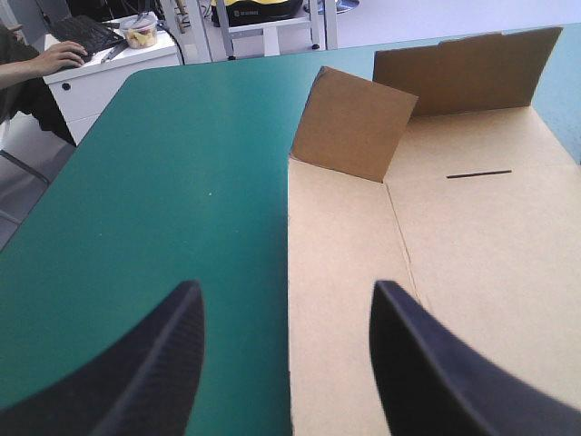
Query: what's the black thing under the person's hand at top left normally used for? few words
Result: typing on a computer
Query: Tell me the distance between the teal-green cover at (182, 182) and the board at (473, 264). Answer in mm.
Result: It's about 298 millimetres.
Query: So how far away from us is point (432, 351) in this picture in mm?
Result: Approximately 83 millimetres.
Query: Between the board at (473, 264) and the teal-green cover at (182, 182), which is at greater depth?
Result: The teal-green cover is the more distant one.
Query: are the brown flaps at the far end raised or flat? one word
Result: raised
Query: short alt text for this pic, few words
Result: Gripper over cardboard on a teal surface
